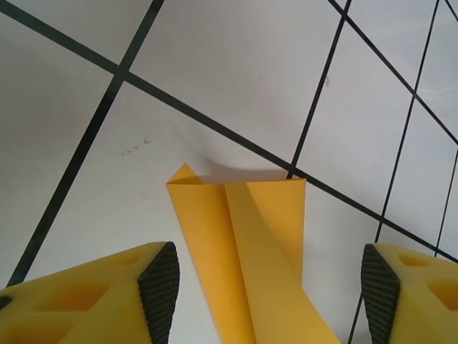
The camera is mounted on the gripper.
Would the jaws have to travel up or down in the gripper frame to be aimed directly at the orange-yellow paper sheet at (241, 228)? down
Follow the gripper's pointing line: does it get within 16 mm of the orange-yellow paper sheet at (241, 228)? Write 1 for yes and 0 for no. 0
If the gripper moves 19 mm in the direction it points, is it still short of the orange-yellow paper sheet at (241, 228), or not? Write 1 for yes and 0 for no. 1
